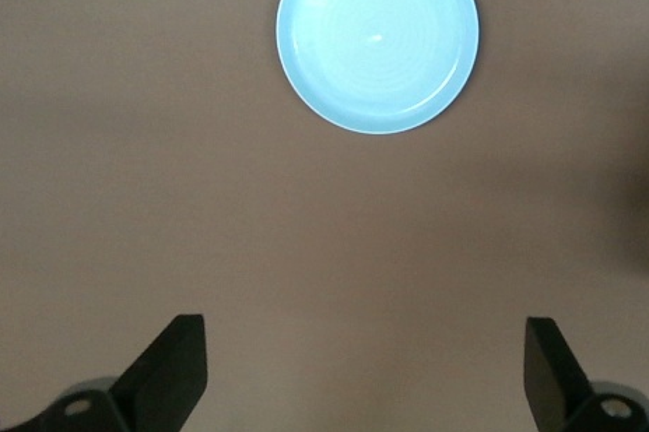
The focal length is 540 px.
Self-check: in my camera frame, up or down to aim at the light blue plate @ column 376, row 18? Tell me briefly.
Head up to aim at the light blue plate.
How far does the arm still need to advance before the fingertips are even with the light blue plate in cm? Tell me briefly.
That'd be 35.4 centimeters.
